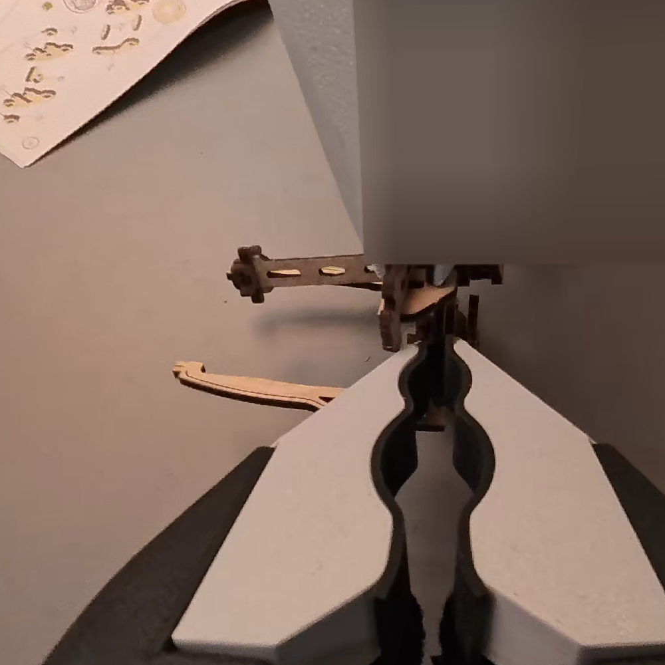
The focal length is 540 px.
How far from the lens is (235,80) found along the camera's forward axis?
27.9 centimetres

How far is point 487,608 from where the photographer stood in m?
0.063

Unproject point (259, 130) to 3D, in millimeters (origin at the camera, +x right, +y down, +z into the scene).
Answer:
(-27, -87, 261)

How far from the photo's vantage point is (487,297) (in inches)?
8.01

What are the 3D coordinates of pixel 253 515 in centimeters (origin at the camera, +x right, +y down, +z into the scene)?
(-1.1, 2.9, 8.4)

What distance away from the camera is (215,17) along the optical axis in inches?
11.99

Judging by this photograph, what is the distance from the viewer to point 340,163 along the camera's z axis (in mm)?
130

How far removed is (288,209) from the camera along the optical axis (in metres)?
0.236

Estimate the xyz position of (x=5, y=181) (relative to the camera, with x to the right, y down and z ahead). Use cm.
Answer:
(-12.4, -5.7, 25.6)

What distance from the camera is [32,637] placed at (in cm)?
16.2

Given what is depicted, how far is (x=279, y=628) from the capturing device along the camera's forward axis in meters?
0.065

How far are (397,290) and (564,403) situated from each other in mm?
88

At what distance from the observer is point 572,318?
0.636 ft
